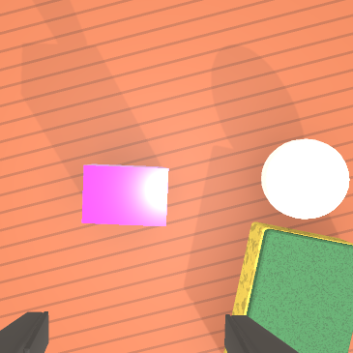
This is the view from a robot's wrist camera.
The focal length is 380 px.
1. Does the camera see the ball at (305, 179) at a greater distance than pixel (166, 38)? Write 1 for yes and 0 for no.
0
2. Report the depth value at the block at (125, 194). [centimeters] Tell me briefly.
The scene depth at the block at (125, 194) is 18.3 centimetres.
3. Say the depth of pixel (91, 308). [centimeters] Tell me briefly.
The camera's distance to pixel (91, 308) comes out to 22.6 centimetres.
4. At what distance from the camera does pixel (188, 291) appear, in centimeters? Use a full sentence.
Seen from the camera, pixel (188, 291) lies at a depth of 23.2 centimetres.
5. What's the camera depth reading for pixel (352, 182), in centimeters? Use a full sentence.
Relative to the camera, pixel (352, 182) sits at a depth of 24.1 centimetres.
6. Find the distance between the sponge at (303, 291) and the camera. [centimeters] Use a full sentence.
Looking through the camera, the sponge at (303, 291) is about 21.0 centimetres away.
